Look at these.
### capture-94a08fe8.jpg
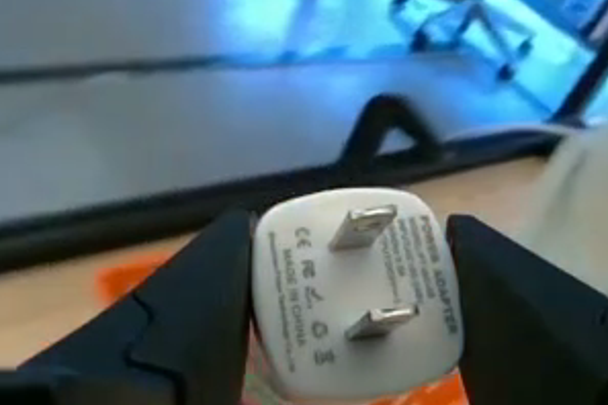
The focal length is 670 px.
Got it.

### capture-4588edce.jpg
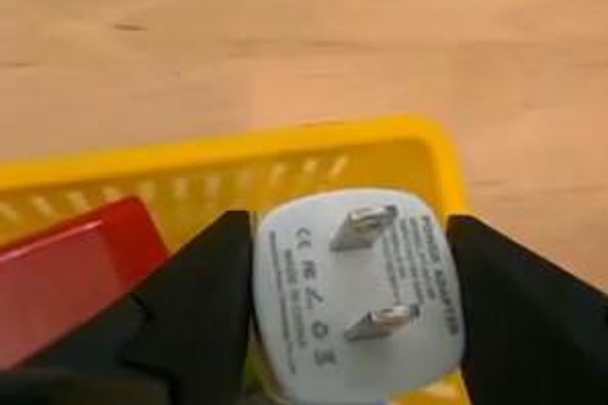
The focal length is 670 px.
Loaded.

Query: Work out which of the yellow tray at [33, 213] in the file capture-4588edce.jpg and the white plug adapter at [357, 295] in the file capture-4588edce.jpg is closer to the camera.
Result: the white plug adapter
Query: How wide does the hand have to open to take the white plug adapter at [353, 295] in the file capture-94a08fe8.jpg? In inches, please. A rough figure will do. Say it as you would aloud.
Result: one inch
